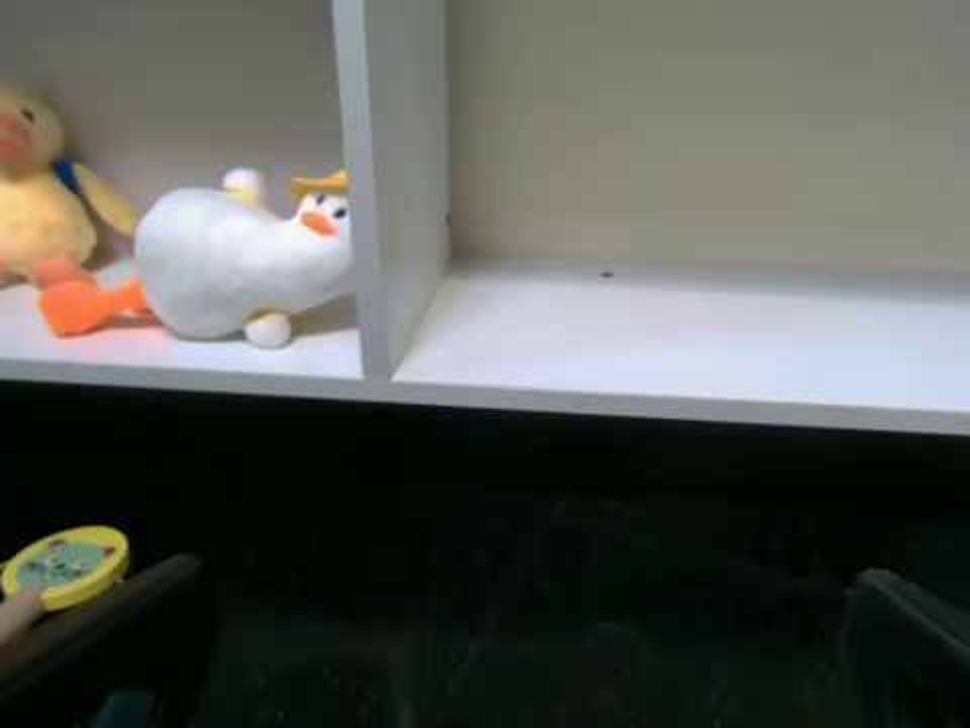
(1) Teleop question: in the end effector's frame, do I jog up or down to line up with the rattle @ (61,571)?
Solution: Down.
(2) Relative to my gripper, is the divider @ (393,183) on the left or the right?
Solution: Left.
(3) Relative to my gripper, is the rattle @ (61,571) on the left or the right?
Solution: Left.
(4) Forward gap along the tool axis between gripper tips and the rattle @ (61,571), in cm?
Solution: 14.1 cm.
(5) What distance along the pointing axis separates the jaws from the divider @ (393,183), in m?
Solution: 0.229 m.
